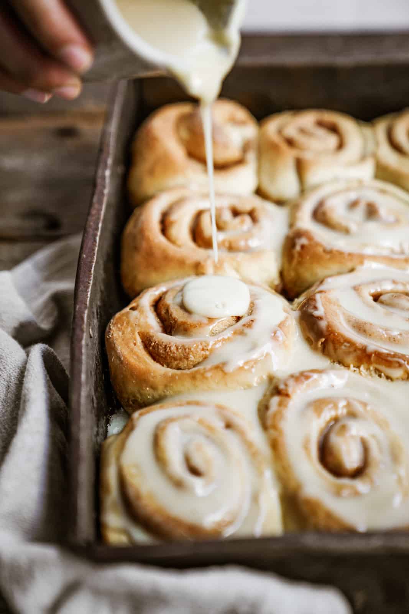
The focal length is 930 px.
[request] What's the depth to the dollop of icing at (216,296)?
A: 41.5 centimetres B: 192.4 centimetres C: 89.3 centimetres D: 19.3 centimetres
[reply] A
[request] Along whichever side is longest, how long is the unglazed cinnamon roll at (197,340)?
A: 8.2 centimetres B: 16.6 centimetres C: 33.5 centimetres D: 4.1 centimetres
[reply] A
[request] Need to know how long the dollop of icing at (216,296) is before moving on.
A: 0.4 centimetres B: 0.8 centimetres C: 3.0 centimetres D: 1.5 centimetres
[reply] C
